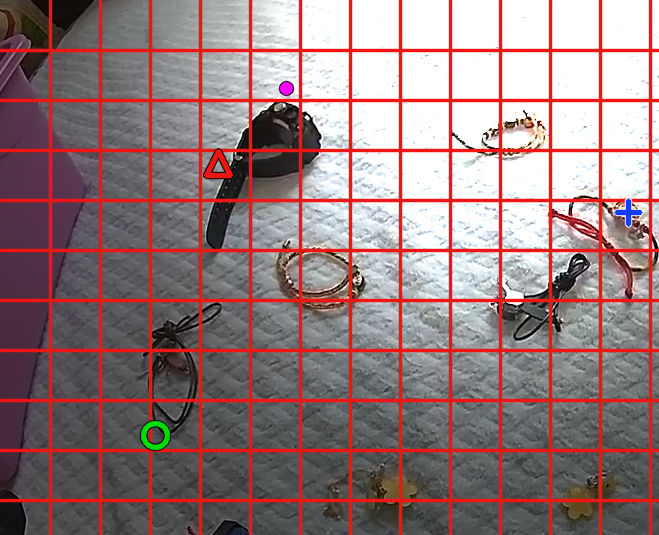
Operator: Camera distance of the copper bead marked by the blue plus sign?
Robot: 13.2 in
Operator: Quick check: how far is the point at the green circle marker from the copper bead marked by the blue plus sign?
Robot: 14.5 in
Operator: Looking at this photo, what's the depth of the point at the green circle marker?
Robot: 13.3 in
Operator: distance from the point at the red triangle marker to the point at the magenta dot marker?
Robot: 4.2 in
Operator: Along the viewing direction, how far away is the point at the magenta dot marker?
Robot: 20.0 in
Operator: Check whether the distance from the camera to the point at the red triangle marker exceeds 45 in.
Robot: no
